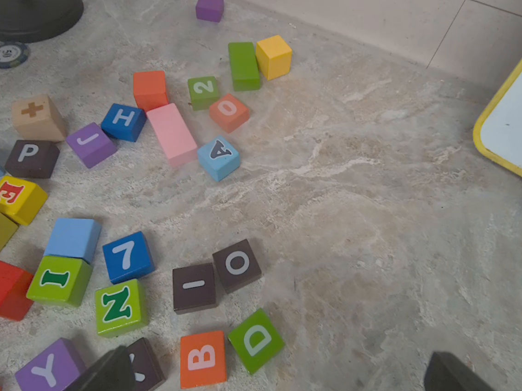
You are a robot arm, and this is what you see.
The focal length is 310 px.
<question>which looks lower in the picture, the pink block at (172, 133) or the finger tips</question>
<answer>the finger tips</answer>
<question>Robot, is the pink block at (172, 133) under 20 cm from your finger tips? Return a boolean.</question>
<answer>false</answer>
